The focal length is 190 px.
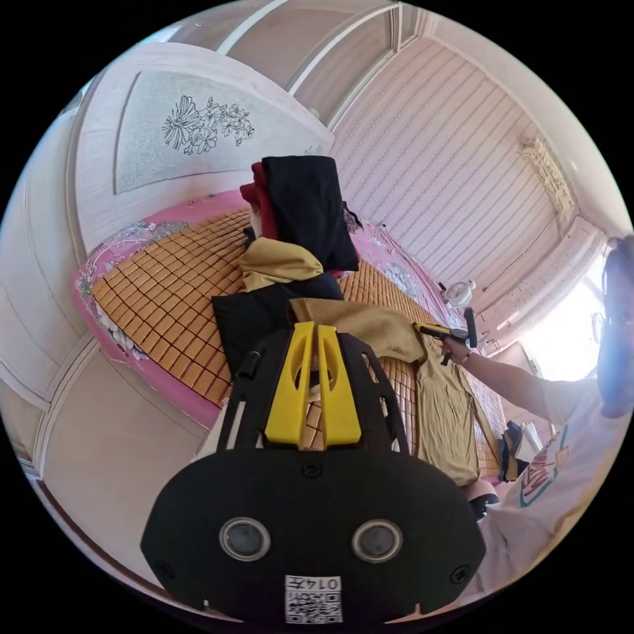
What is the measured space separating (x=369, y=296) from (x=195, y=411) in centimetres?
65.8

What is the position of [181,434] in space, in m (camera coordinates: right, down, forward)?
(-0.512, 0.406, 0.504)

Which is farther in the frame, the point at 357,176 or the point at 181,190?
the point at 357,176

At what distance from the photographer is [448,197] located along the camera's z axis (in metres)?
1.323

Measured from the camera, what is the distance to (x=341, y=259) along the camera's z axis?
0.454 metres

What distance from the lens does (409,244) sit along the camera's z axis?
1785mm

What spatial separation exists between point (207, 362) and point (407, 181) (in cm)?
206.9

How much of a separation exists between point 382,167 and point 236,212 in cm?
159.6

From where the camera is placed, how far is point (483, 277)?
5.586ft

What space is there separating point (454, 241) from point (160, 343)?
2368 mm

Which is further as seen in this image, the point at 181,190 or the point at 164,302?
the point at 181,190

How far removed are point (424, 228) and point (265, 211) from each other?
6.212 ft

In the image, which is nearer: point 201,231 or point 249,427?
point 249,427

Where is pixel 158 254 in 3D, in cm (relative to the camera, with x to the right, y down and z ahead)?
(-36.8, -15.9, 31.4)

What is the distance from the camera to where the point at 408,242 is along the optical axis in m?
1.771

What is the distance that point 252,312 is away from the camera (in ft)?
1.104

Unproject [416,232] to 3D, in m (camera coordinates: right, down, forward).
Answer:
(1.022, -0.963, 1.675)

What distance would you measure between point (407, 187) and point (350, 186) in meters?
0.568

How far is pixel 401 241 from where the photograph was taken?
1.787 m

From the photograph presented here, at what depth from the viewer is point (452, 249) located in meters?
1.647

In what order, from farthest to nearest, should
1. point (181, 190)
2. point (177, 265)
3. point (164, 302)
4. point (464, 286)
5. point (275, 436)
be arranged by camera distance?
point (464, 286), point (181, 190), point (177, 265), point (164, 302), point (275, 436)

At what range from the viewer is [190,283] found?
0.327m

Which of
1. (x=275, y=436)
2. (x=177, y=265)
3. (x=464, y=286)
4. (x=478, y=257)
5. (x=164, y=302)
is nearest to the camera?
(x=275, y=436)
